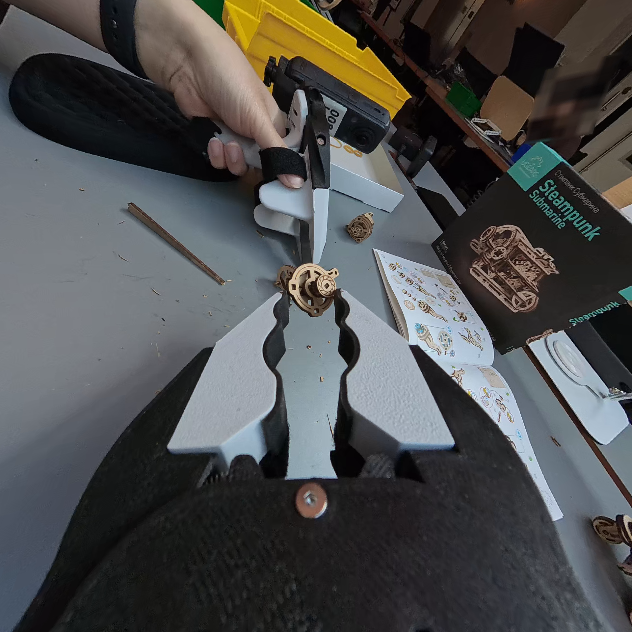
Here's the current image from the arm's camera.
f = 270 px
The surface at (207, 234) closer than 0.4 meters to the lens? Yes
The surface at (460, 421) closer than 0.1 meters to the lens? Yes
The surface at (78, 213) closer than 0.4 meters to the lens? Yes
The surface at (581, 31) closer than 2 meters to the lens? No
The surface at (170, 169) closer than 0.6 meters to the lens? Yes
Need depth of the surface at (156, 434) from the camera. It's roughly 6.6 centimeters from the lens.
